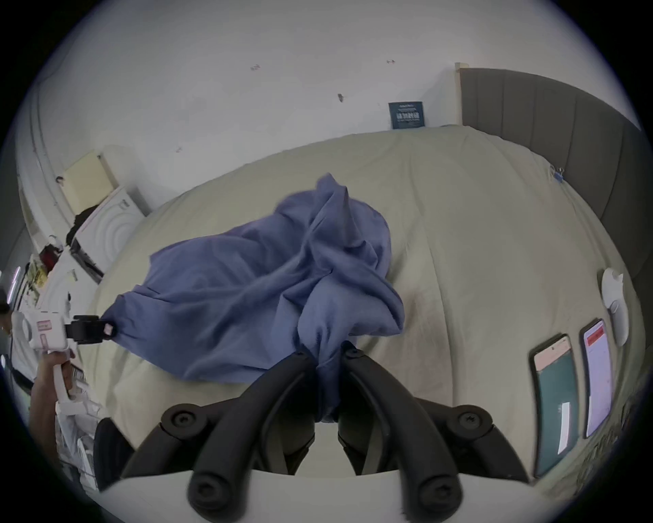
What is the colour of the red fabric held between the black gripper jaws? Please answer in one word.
Blue.
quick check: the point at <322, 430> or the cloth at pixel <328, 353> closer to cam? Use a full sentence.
In this photo, of the point at <322, 430> and the cloth at pixel <328, 353>, the one closer to the camera is the cloth at pixel <328, 353>.
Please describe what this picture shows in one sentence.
A black gripper in the foreground and another gripping device at the left hold a crumpled piece of bluish-purple fabric over a bed with a pale olive cover, with several small items lying at the right.
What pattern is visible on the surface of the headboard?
The headboard is divided into panels by vertical seams.
